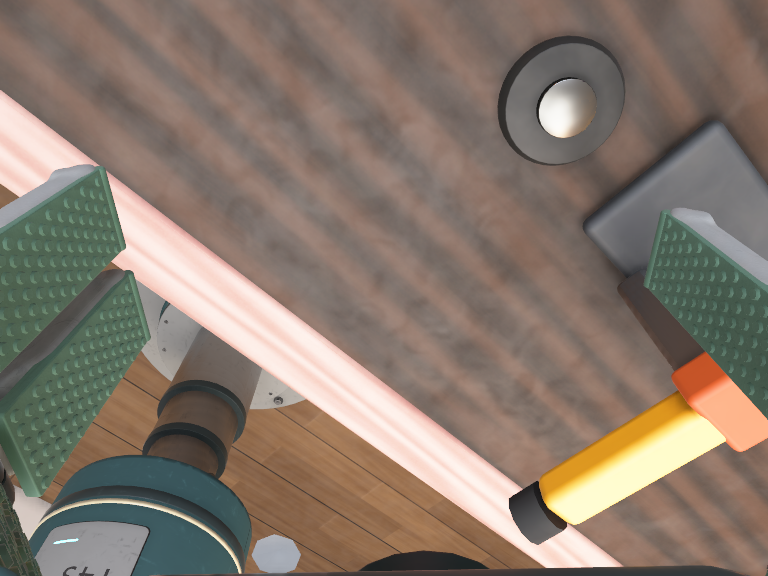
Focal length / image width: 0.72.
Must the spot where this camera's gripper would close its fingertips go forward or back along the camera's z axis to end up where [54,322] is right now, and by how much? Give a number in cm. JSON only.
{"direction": "back", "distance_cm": 2.4}

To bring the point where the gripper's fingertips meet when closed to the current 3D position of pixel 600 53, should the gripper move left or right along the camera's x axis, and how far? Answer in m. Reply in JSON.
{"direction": "right", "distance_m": 0.144}

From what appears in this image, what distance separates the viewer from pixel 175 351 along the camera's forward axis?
124.7cm

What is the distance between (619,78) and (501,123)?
83 millimetres

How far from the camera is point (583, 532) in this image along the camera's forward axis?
63.5 centimetres

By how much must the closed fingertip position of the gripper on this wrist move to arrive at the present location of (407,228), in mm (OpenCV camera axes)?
(17, -37, 276)

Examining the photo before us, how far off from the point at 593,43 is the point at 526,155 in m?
0.08

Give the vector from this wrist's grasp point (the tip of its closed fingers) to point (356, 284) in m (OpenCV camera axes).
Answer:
(-0.026, 0.008, 0.302)

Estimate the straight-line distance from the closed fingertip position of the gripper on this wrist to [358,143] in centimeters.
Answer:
26.2

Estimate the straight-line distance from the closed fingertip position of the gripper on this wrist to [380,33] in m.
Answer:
0.26

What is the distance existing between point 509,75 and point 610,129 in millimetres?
83

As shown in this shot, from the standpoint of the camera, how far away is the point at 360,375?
52.0 centimetres

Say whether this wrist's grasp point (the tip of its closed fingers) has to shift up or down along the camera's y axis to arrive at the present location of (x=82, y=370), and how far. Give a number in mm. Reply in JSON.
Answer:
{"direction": "down", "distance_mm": 33}

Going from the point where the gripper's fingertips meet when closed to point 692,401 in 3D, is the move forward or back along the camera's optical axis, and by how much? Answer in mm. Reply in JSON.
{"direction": "forward", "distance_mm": 146}

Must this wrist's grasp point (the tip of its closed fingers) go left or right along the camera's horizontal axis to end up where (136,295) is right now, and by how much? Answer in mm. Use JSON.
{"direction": "left", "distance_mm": 82}

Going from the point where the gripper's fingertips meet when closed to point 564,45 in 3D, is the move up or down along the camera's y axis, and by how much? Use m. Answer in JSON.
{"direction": "up", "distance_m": 0.152}

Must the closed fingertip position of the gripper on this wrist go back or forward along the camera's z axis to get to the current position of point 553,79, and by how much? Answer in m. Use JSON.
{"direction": "forward", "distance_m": 0.205}

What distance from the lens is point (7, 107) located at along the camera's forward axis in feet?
1.32

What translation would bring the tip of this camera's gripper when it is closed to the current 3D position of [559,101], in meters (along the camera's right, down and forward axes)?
(0.118, -0.116, 0.204)

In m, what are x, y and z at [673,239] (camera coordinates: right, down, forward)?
(0.084, -0.014, 0.161)
